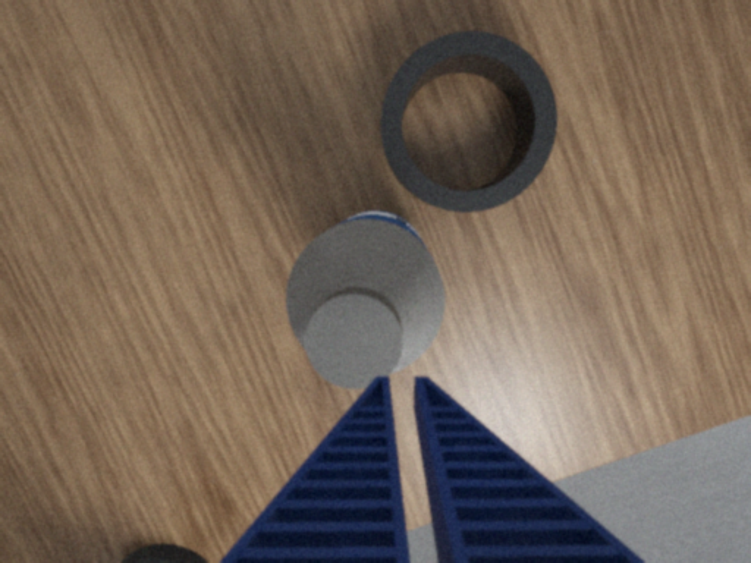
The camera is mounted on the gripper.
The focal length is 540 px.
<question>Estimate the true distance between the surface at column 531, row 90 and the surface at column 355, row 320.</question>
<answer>208 mm</answer>
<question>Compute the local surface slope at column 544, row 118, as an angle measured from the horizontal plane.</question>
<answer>0°</answer>
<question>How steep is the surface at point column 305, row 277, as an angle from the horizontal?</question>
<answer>64°</answer>
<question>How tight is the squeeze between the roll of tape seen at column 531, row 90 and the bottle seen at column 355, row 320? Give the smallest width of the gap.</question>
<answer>16 mm</answer>
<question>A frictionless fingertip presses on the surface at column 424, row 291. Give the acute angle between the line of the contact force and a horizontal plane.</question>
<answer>26°</answer>
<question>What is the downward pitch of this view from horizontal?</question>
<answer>81°</answer>
